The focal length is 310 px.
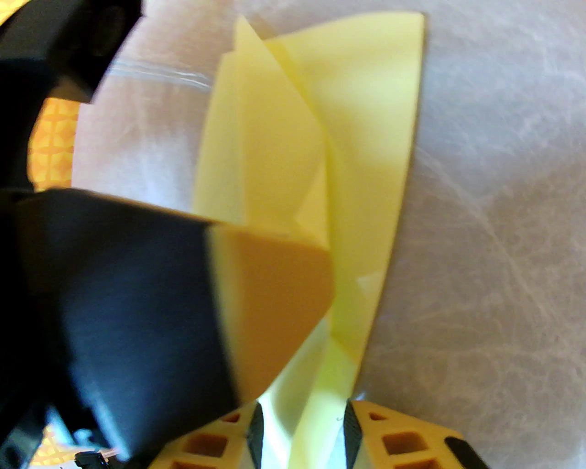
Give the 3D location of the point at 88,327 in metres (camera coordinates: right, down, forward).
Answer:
(-0.036, 0.013, 0.042)

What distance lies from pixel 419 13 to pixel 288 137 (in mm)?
63

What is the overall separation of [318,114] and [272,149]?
0.88 inches

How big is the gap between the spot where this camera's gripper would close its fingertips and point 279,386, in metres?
0.03

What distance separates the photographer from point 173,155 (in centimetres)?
15.6

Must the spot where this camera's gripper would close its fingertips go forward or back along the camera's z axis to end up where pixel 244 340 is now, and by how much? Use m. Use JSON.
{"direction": "back", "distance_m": 0.033}

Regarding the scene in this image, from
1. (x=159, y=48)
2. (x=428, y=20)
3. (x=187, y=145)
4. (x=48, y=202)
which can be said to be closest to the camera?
(x=48, y=202)

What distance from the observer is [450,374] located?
0.233ft

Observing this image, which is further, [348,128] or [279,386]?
[279,386]

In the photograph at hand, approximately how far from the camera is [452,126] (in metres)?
0.07

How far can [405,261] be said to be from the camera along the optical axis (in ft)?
0.26

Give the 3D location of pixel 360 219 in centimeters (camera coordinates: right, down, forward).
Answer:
(1.8, -0.9, 8.6)

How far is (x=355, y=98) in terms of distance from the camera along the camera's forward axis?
0.08m

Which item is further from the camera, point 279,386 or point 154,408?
point 279,386

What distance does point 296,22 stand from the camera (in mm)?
92

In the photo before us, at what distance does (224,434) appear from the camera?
0.07 meters

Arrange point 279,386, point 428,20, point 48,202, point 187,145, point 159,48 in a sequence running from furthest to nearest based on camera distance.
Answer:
point 159,48, point 187,145, point 279,386, point 428,20, point 48,202

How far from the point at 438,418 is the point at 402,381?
0.02 meters

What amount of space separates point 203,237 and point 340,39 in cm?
8.1

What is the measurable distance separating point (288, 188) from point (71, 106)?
0.65 metres

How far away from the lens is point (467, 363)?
68mm

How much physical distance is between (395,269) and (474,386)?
0.134ft

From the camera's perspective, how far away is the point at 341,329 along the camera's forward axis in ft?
0.31

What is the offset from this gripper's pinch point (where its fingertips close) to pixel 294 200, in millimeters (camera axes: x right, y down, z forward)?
(-3, -66, 11)

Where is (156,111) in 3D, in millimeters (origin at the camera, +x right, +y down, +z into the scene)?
(-93, -93, 172)

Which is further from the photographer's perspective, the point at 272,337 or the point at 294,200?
the point at 294,200

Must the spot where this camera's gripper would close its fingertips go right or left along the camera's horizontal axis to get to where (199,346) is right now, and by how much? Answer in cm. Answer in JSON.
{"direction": "left", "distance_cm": 2.0}
